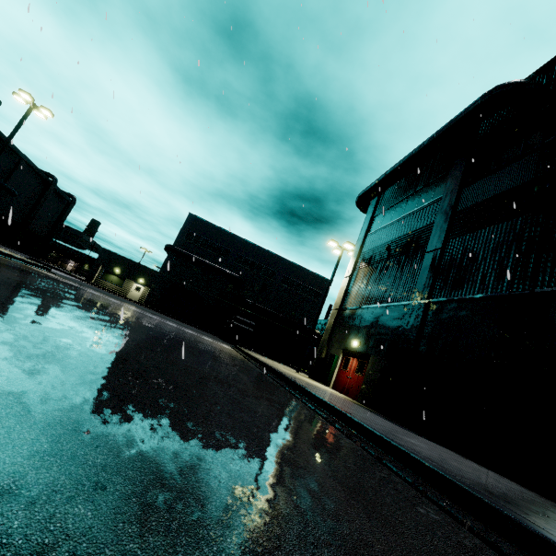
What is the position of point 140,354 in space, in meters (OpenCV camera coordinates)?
(-2.29, 1.29, 4.85)

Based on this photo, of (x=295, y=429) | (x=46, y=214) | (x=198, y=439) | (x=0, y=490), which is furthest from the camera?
(x=46, y=214)

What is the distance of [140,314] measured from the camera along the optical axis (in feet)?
55.2

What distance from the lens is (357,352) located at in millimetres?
16036

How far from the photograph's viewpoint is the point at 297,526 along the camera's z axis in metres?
1.71

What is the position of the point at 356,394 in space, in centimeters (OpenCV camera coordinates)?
(387, 574, 1445)

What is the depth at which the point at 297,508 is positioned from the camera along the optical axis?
6.27 feet

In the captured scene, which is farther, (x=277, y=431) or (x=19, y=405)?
(x=277, y=431)

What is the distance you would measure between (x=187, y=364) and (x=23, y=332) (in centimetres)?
299

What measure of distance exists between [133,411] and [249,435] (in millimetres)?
1216

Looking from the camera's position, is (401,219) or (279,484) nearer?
(279,484)

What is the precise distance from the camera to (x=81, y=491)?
126 centimetres

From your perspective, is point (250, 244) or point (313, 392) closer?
point (313, 392)

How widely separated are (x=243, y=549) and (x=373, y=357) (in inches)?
556

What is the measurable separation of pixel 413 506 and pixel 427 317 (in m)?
10.4

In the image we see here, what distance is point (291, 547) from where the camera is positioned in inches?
58.4

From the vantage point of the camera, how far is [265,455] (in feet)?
8.65

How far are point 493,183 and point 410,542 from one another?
1377cm

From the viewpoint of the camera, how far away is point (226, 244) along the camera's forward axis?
1777 inches

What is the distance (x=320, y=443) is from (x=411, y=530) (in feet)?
5.65

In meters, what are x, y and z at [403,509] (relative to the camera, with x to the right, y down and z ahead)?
(1.17, 2.16, 2.74)

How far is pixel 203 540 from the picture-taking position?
1.27 m

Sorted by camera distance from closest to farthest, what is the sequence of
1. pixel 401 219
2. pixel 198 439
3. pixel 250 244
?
pixel 198 439 → pixel 401 219 → pixel 250 244
